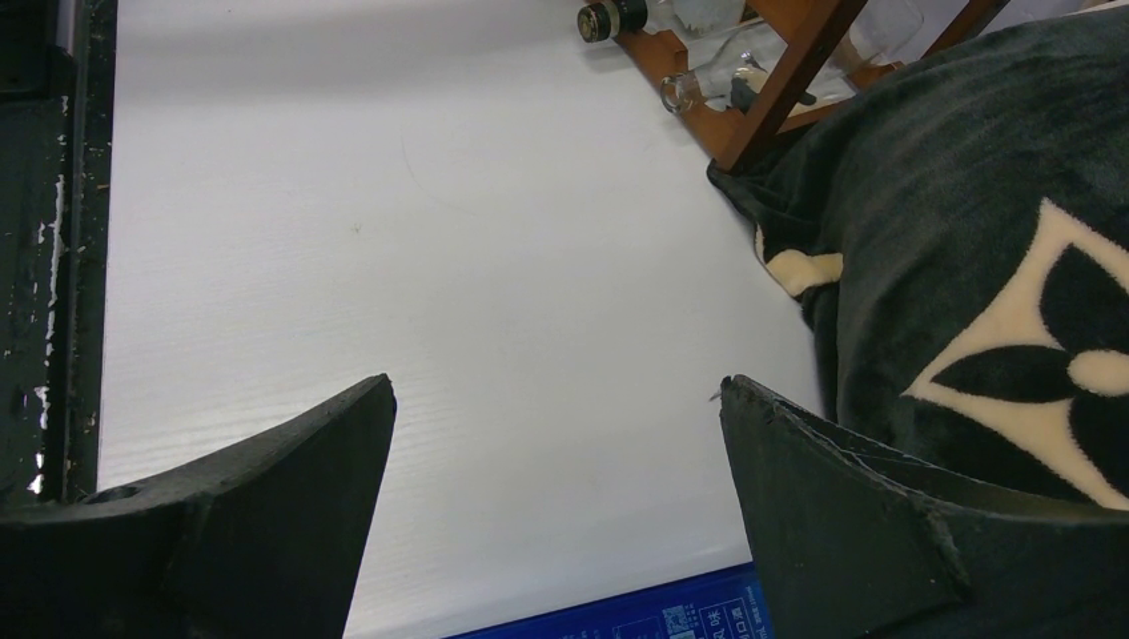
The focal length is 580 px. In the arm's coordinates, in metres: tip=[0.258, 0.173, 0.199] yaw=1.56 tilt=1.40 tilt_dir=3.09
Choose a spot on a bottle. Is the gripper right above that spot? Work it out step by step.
Bottle: pixel (731, 79)
Going straight down, the gripper lands at: (483, 518)
Gap right in the image ≈ 0.182 m
Gap up in the image ≈ 0.359 m
Image right, in the arm's axes = (cos(yaw), sin(yaw)) = (cos(1.56), sin(1.56)) = (0.011, 1.000)
Image up, in the arm's axes = (-sin(yaw), cos(yaw)) = (-1.000, 0.011)
Move = gap right · image right + gap up · image up = 0.182 · (0.011, 1.000) + 0.359 · (-1.000, 0.011) = (-0.357, 0.186) m
New position = tip + move = (0.258, 0.173) + (-0.357, 0.186) = (-0.099, 0.359) m
Distance to move = √((-0.357)² + 0.186²) = 0.403 m
Lined up (within 0.02 m)? 0.403 ≥ 0.02, so no
